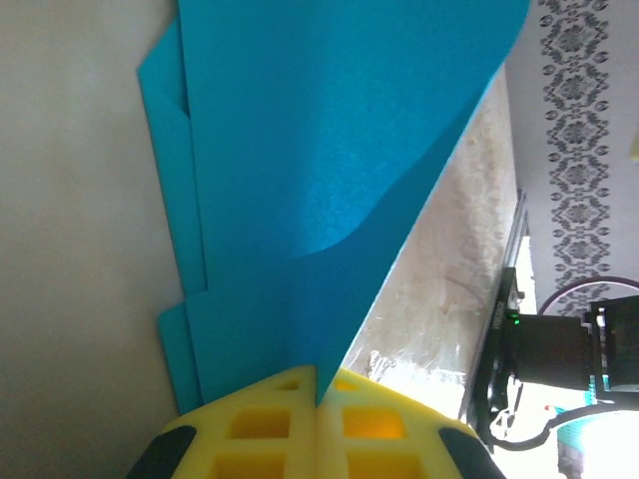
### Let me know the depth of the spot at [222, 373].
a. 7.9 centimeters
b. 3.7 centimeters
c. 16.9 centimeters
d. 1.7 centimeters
a.

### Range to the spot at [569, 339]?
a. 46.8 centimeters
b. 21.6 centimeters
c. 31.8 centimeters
c.

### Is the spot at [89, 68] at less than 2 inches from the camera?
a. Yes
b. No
b.

